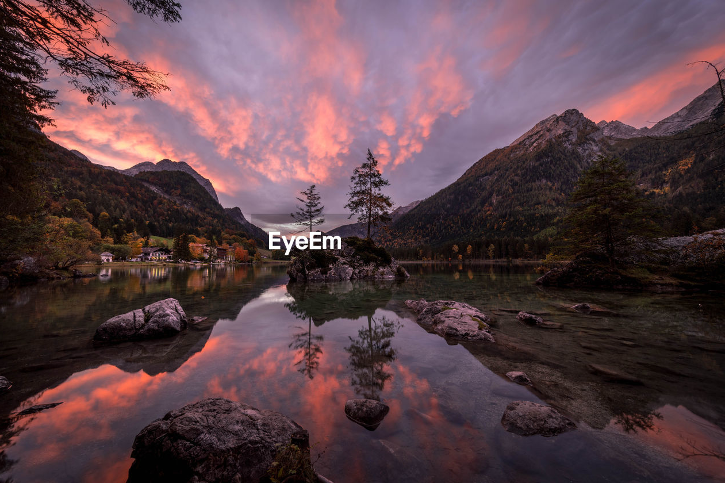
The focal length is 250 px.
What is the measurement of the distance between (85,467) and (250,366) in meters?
3.49

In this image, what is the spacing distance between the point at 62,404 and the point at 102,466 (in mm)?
2859

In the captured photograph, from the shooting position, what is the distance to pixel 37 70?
993 centimetres

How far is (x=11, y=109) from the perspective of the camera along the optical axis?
1160cm

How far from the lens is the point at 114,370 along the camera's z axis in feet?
20.7

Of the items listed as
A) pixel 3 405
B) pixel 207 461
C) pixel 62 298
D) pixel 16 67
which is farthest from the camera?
pixel 62 298

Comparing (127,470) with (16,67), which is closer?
(127,470)

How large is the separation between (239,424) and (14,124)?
20.8 meters

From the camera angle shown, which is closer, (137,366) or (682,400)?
(682,400)

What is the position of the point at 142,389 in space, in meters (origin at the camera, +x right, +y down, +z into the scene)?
(-4.84, 3.25, 5.38)

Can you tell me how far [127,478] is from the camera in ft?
10.2

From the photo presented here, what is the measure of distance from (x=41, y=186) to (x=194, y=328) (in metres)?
20.4

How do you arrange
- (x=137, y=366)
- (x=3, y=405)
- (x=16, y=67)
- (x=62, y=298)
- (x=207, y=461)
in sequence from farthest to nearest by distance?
(x=62, y=298), (x=16, y=67), (x=137, y=366), (x=3, y=405), (x=207, y=461)

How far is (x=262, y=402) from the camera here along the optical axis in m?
4.90

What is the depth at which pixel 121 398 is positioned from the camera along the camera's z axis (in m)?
5.06

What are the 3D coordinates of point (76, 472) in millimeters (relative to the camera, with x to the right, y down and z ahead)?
(-3575, 2882, 3059)

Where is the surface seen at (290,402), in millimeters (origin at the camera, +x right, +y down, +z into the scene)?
(-1445, 3198, 4890)

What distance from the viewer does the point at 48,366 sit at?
6.40 m

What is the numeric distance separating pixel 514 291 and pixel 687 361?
47.4 feet

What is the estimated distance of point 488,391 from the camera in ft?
17.4

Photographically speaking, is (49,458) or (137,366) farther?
(137,366)

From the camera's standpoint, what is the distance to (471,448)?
358 cm

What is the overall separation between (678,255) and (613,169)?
8318 millimetres
